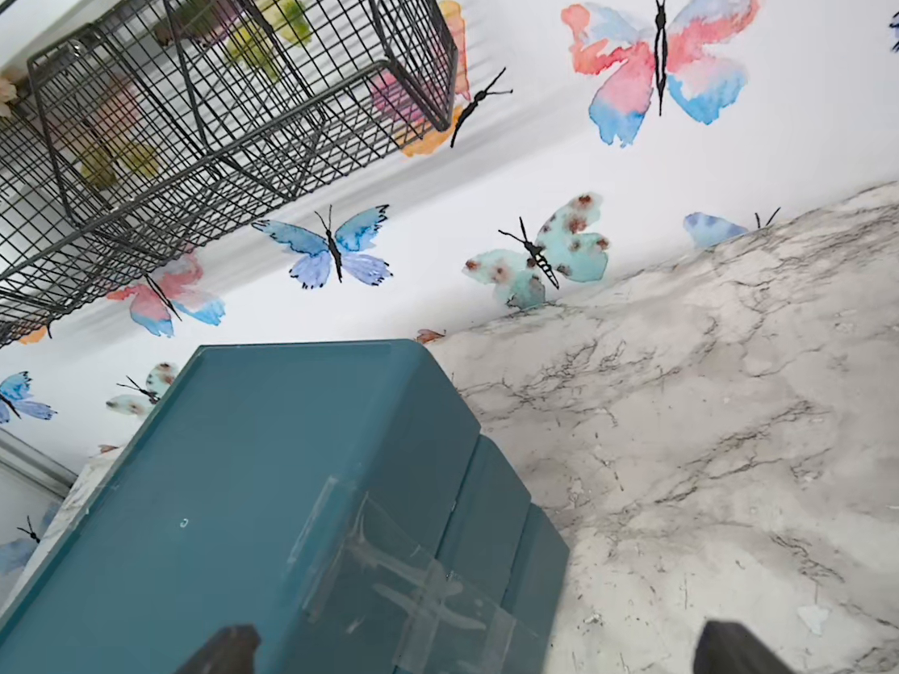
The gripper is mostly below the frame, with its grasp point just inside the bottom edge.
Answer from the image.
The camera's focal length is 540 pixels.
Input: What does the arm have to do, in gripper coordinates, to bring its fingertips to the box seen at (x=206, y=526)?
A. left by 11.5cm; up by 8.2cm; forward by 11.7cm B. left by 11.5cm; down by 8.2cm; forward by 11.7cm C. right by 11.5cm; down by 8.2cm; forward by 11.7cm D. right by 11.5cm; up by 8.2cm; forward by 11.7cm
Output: B
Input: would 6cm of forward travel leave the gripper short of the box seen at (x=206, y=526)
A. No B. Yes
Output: B
